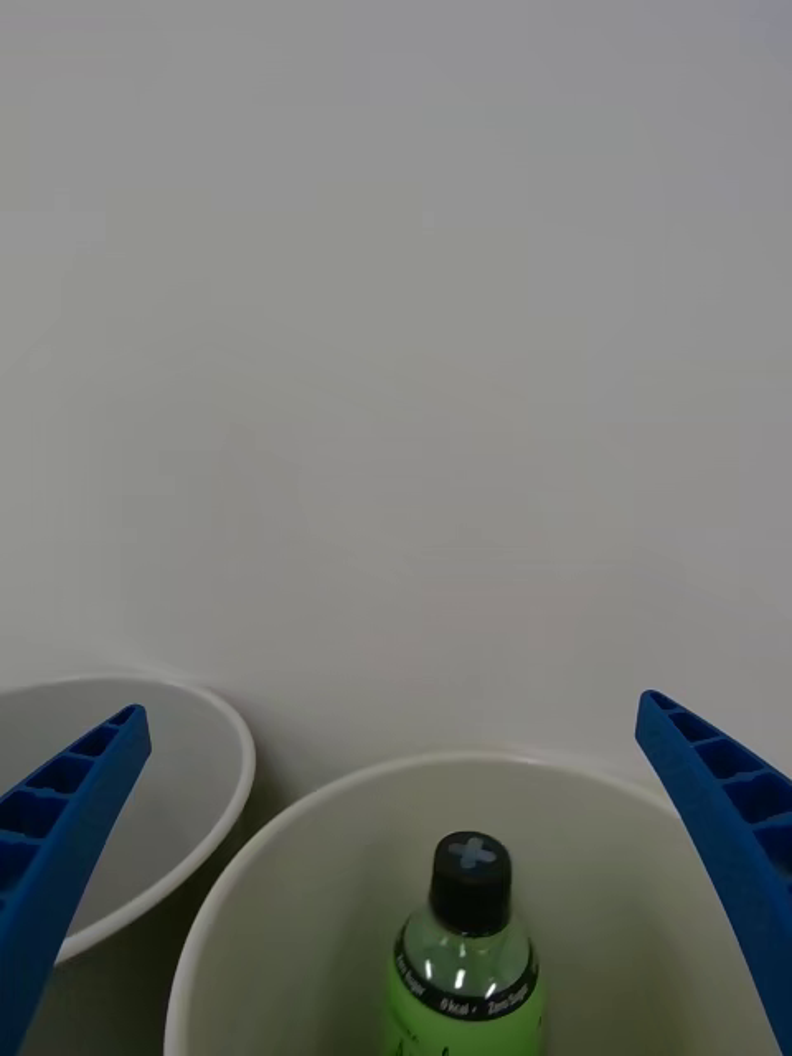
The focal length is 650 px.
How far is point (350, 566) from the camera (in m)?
0.30
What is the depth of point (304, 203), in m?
0.27
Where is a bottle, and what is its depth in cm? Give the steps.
Location: (462, 969)
Edges: (395, 943), (530, 943)
Apparent span = 530 − 395 = 135 px
Actual span ≈ 4.8 cm
Distance = focal length × actual span / apparent span = 650 × 4.8 / 135 = 23.1 cm
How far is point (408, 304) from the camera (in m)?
0.27
